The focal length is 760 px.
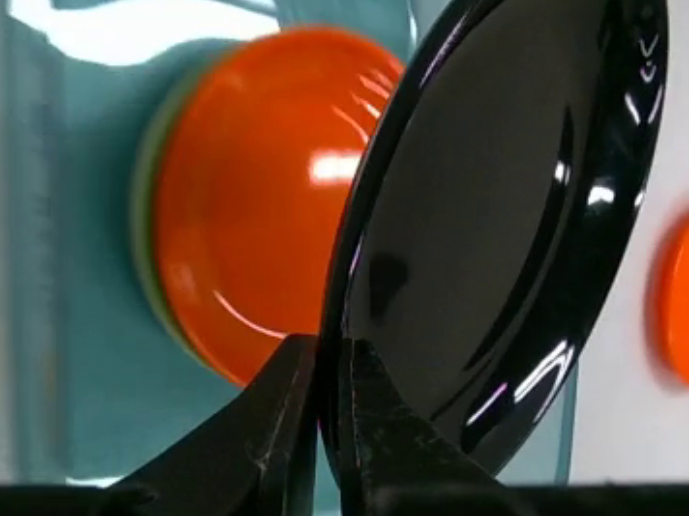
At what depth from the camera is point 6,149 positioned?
27.0cm

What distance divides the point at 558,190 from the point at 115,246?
173mm

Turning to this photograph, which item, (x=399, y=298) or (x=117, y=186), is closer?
(x=399, y=298)

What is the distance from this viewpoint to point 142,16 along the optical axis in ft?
0.967

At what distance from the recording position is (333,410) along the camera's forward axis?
0.126 m

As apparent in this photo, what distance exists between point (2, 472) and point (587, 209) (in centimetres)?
22.7

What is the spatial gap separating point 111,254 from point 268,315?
0.066 m

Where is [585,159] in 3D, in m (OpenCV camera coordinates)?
(0.069, -0.028, 0.215)

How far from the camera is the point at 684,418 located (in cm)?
60.2

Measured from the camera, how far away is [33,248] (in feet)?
0.913

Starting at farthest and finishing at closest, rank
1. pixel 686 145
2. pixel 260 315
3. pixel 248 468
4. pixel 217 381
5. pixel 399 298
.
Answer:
1. pixel 686 145
2. pixel 217 381
3. pixel 260 315
4. pixel 399 298
5. pixel 248 468

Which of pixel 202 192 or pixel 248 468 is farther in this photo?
pixel 202 192

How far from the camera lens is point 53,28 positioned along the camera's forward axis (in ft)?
0.902

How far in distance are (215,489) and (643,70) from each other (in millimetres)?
173

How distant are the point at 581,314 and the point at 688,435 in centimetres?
46.0

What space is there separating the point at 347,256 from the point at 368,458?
0.044 meters

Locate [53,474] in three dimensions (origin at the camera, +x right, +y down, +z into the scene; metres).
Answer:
(-0.112, 0.083, 0.291)

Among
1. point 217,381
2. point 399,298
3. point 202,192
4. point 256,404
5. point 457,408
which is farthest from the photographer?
point 217,381

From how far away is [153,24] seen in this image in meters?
0.298

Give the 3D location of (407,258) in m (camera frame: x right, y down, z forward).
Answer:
(0.013, 0.000, 0.161)

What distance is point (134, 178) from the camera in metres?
0.299

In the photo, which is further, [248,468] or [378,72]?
[378,72]

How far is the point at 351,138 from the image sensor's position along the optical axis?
0.985ft
